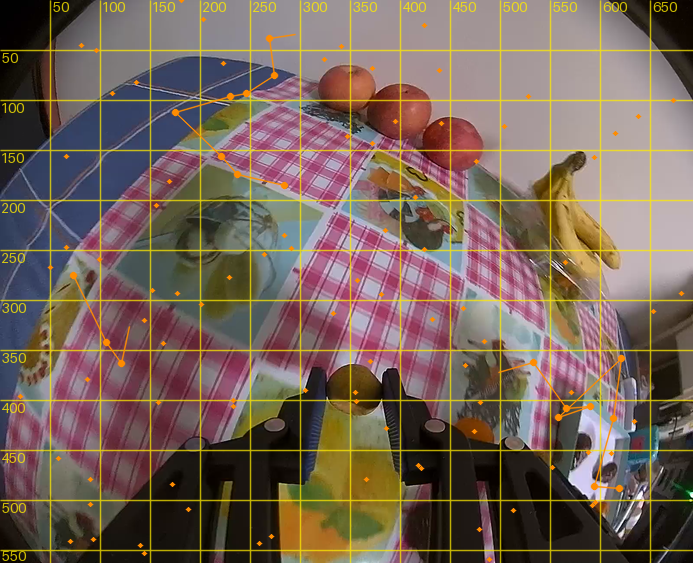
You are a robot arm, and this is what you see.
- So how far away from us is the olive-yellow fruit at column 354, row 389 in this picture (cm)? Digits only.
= 10.7
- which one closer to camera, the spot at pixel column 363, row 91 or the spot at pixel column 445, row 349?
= spot at pixel column 445, row 349
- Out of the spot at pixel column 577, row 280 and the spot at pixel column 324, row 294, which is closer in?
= spot at pixel column 324, row 294
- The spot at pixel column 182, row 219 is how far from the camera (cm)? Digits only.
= 15.5
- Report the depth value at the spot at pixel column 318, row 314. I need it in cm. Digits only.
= 16.4
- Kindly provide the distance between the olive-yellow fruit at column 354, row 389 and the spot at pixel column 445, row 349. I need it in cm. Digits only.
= 10.4
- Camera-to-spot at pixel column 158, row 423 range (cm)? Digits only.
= 10.6
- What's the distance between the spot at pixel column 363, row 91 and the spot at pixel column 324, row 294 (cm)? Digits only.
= 26.1
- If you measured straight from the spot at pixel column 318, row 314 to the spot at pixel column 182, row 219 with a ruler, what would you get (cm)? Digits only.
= 12.0
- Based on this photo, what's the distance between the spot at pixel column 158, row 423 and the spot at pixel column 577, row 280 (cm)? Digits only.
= 43.9
